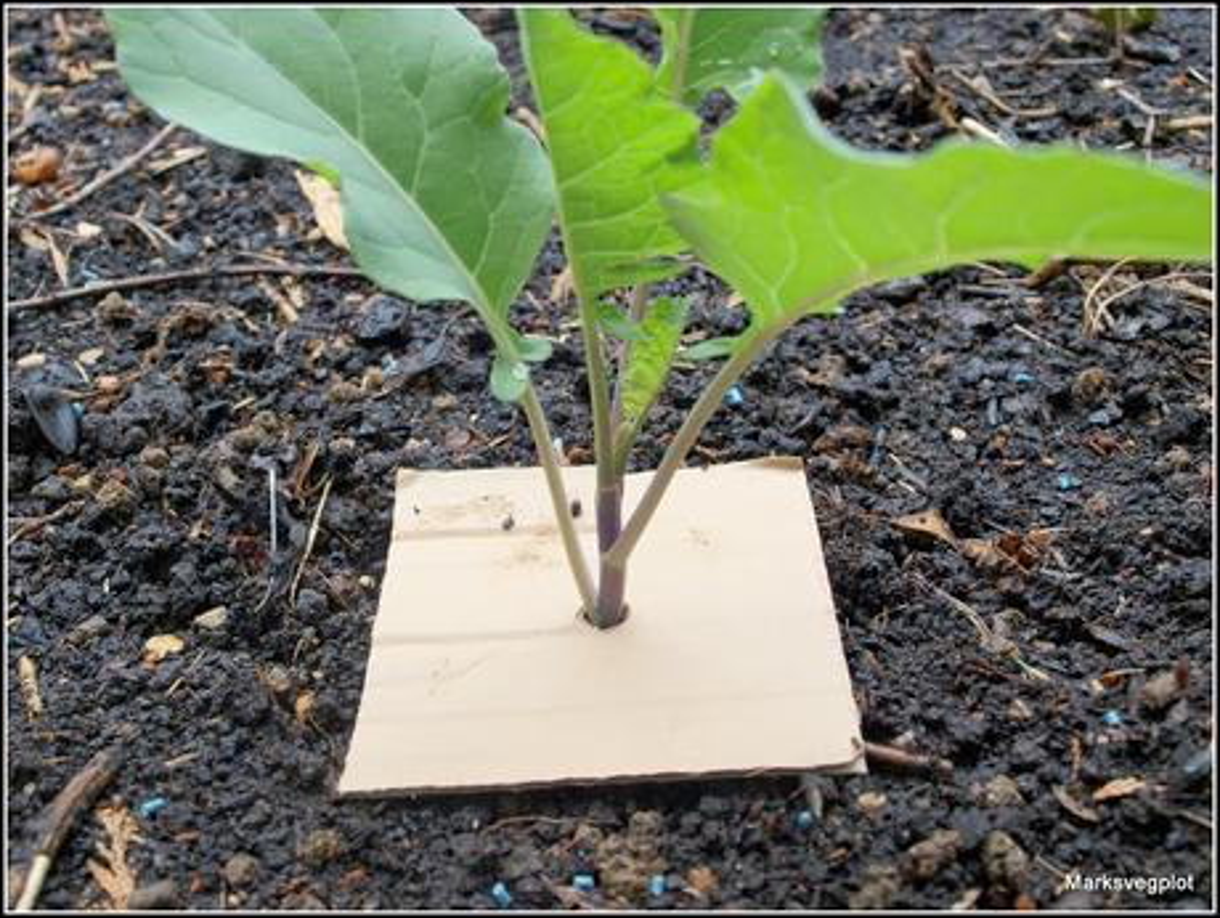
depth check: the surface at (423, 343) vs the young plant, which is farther The surface at (423, 343).
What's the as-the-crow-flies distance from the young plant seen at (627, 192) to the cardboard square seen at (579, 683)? 135 mm.
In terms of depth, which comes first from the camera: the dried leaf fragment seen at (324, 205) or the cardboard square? The cardboard square.
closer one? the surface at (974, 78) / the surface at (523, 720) The surface at (523, 720).
